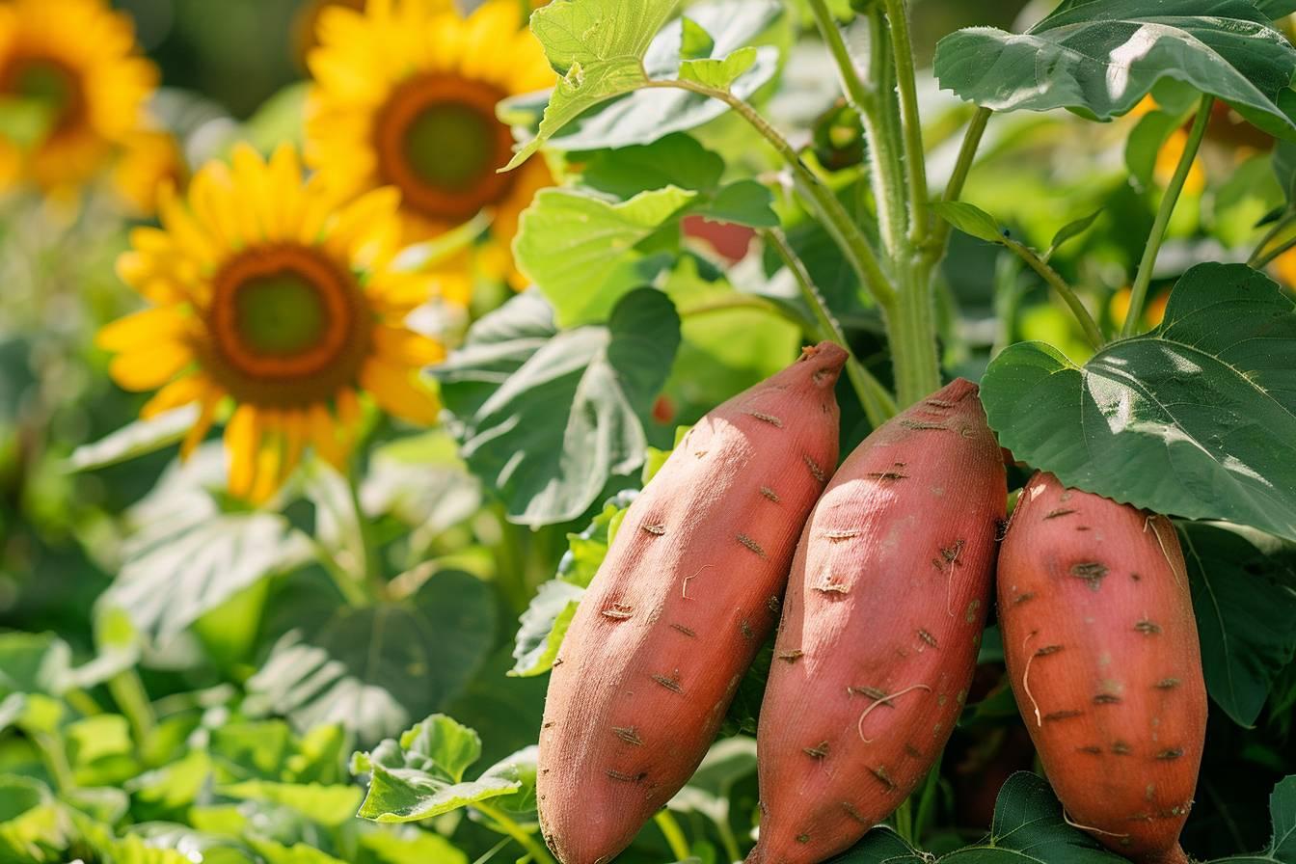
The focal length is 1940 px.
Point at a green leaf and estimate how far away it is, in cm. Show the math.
Pixel: (380, 659)
Edge pixels: (248, 708), (494, 617)
Apparent size = sqrt((494 - 248)**2 + (708 - 617)**2) = 262 px
Actual size ~ 11.3 cm
Distance = focal length * actual size / apparent size = 1940 * 11.3 / 262 = 83.7 cm
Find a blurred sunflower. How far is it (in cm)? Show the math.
Pixel: (272, 316)
Edge pixels: (169, 189), (358, 427)
Apparent size = sqrt((358 - 169)**2 + (427 - 189)**2) = 304 px
Actual size ~ 14.1 cm
Distance = focal length * actual size / apparent size = 1940 * 14.1 / 304 = 90.0 cm
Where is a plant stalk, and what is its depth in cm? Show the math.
Pixel: (1165, 218)
Edge pixels: (1121, 337), (1209, 96)
Apparent size = sqrt((1209 - 1121)**2 + (337 - 96)**2) = 257 px
Actual size ~ 8.7 cm
Distance = focal length * actual size / apparent size = 1940 * 8.7 / 257 = 65.7 cm
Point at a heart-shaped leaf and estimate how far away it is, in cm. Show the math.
Pixel: (560, 403)
Edge pixels: (474, 472), (674, 308)
Apparent size = sqrt((674 - 474)**2 + (472 - 308)**2) = 259 px
Actual size ~ 10.1 cm
Distance = focal length * actual size / apparent size = 1940 * 10.1 / 259 = 75.7 cm
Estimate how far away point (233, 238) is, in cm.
89.5
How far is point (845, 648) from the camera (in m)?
0.576
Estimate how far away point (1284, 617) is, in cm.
66.0
